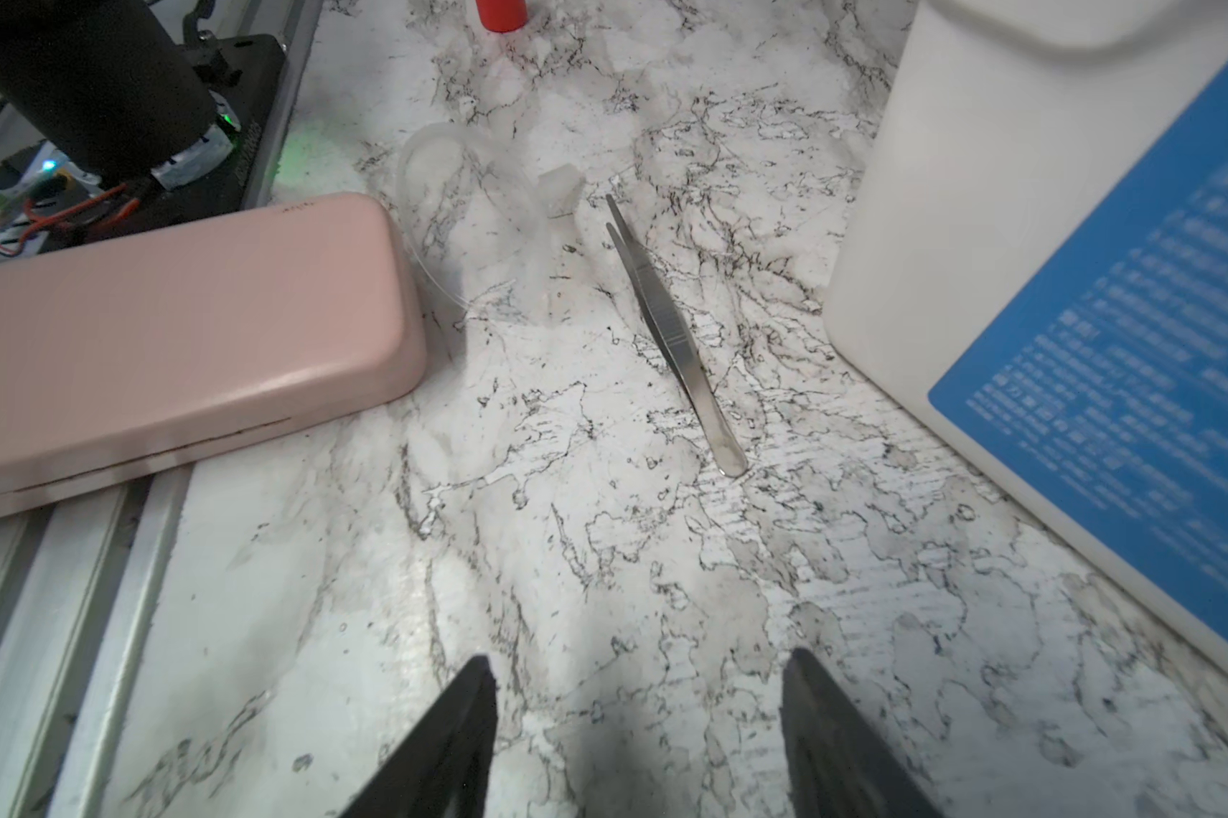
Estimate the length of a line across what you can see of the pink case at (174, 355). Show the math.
Physical span ≈ 7.1 cm
Opposite edges: (142, 234), (202, 457)
Span in the image = √((202 − 142)² + (457 − 234)²) = 231 px
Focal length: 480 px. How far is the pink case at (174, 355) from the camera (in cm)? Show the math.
Distance from the camera = focal length × physical span / span in the image = 480 × 7.1 / 231 = 14.8 cm
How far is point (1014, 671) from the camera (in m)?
0.129
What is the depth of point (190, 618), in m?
0.140
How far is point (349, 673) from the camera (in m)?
0.133
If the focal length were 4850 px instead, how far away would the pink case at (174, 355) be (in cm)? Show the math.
Distance from the camera = focal length × physical span / span in the image = 4850 × 7.1 / 231 = 149.1 cm
